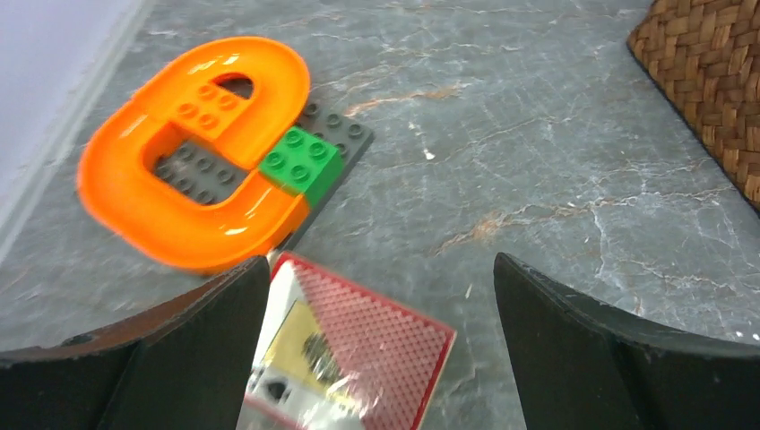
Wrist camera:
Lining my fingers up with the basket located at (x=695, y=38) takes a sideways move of 7 inches to the right.
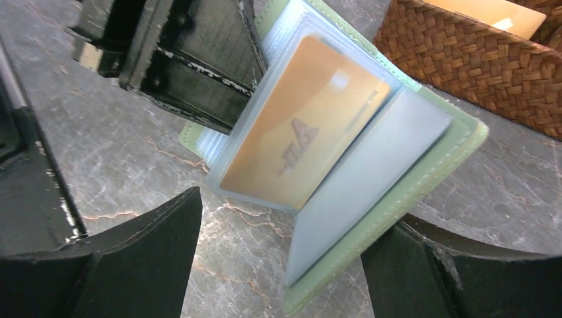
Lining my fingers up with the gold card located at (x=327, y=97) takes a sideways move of 1 inch to the right.
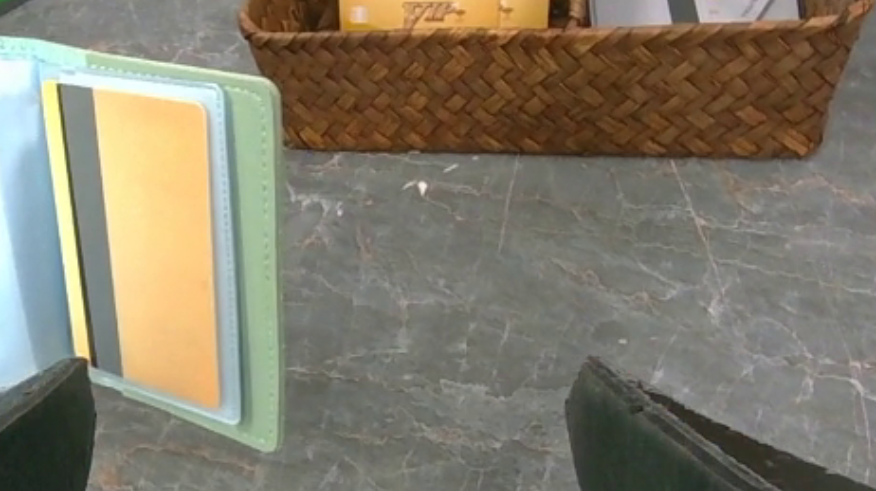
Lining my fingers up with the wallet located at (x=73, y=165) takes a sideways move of 3 inches to the left.
